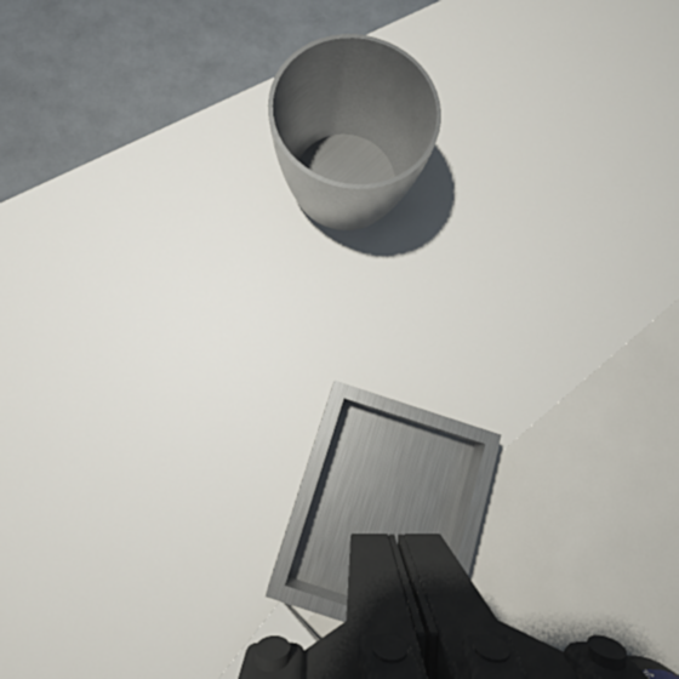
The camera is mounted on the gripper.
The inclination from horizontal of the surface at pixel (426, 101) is 88 deg.
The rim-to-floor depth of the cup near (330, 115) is 6.5 cm.
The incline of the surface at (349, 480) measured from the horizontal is 0 deg.
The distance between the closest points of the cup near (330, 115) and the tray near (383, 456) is 8.8 cm.
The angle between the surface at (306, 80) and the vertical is 4 deg.
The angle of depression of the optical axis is 78 deg.
